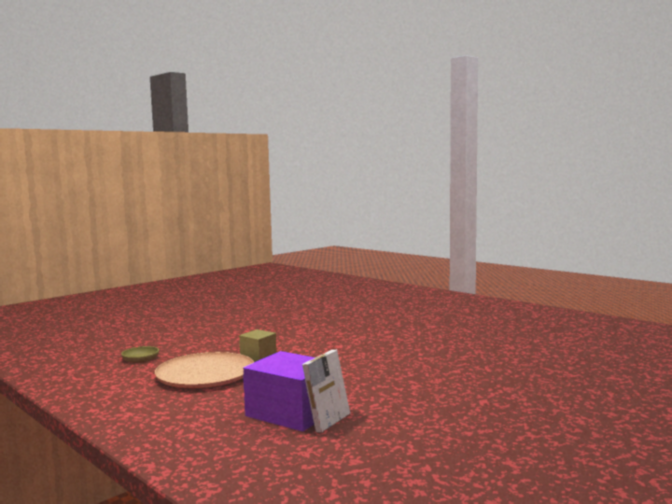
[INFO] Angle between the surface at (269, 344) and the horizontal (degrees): 90 deg
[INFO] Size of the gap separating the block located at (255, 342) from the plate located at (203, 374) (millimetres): 6 mm
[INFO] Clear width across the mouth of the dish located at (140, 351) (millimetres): 60 mm
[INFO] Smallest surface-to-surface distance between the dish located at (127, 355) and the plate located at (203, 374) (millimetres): 52 mm
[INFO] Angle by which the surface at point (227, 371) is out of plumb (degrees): 90 deg
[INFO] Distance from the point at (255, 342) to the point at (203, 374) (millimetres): 102 mm
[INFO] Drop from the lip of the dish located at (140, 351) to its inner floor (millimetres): 11 mm
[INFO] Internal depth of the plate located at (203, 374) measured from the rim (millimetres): 11 mm
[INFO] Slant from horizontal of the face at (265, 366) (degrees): 0 deg
